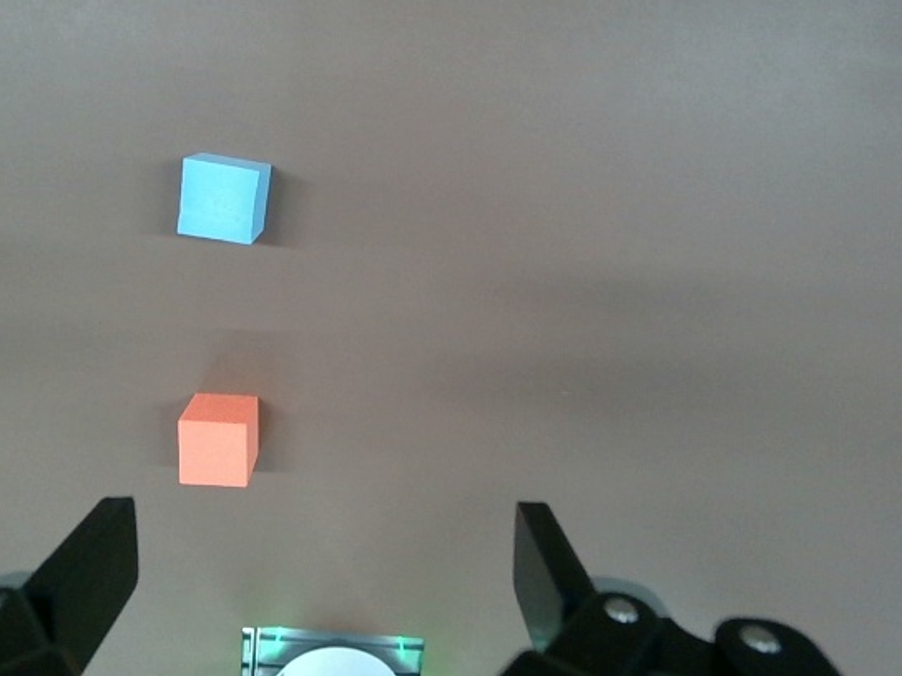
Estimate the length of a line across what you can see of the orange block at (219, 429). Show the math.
Actual size ≈ 8.3 cm
Opposite edges: (219, 394), (219, 485)
Apparent size = 485 - 394 = 91 px
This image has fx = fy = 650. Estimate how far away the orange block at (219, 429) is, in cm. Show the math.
Distance from the camera = focal length * actual size / apparent size = 650 * 8.3 / 91 = 59.3 cm
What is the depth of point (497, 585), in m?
0.67
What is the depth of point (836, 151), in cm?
55.9
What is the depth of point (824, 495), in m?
0.65
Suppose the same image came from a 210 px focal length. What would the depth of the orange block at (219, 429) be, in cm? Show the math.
Distance from the camera = focal length * actual size / apparent size = 210 * 8.3 / 91 = 19.2 cm
